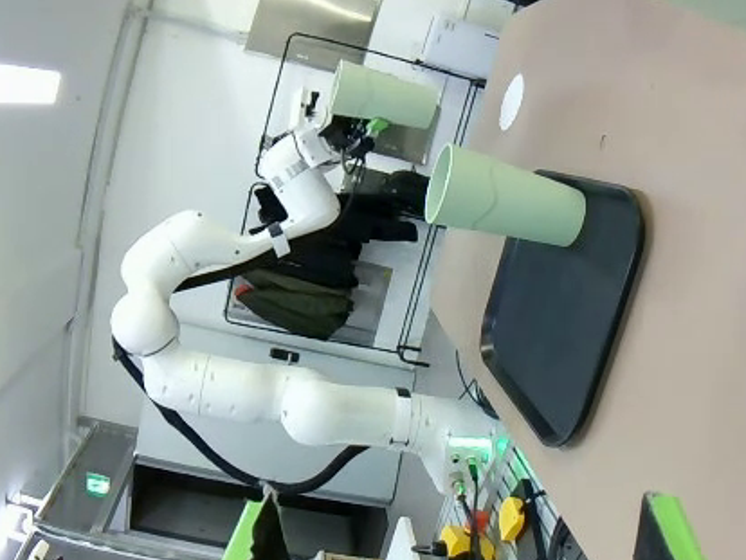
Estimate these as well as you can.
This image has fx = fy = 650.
| max dimension of the tall pale mint-green plastic cup at pixel (483,193) | 169 mm |
| range the tall pale mint-green plastic cup at pixel (483,193) to the black tray at pixel (555,310) | 157 mm |
| the tall pale mint-green plastic cup at pixel (483,193) breadth | 71 mm |
